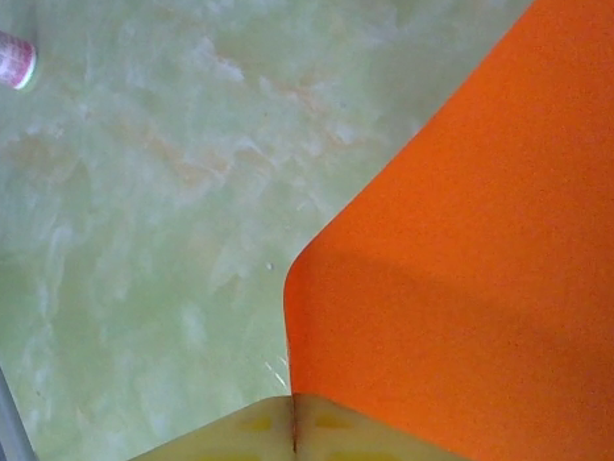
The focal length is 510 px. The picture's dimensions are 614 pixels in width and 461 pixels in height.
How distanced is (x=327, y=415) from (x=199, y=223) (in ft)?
0.400

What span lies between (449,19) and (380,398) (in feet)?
0.351

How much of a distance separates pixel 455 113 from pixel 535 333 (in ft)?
0.196

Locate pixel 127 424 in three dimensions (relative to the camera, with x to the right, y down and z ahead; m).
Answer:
(-0.069, 0.075, 0.195)

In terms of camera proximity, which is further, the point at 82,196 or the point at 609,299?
the point at 82,196

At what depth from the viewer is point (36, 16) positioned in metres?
0.309

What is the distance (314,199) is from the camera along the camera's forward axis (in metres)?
0.162

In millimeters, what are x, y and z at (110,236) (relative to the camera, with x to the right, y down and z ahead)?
(-87, 3, 223)

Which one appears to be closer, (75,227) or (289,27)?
(289,27)

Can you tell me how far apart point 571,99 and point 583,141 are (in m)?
0.011

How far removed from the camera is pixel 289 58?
0.585 ft

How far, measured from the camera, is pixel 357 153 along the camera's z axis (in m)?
0.156

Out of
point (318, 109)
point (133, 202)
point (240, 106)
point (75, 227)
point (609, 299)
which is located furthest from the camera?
point (75, 227)

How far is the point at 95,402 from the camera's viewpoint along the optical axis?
0.209m

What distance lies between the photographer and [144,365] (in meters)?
0.195

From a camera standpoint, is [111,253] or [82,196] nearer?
[111,253]

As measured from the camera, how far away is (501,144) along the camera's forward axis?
0.429ft

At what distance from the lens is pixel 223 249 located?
0.596ft

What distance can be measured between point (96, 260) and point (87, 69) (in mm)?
105

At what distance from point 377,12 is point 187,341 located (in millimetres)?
129

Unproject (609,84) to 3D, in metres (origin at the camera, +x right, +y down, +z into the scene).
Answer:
(0.069, -0.033, 0.119)

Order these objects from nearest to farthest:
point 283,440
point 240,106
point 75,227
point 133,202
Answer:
point 283,440, point 240,106, point 133,202, point 75,227

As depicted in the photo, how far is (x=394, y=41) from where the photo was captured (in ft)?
0.508
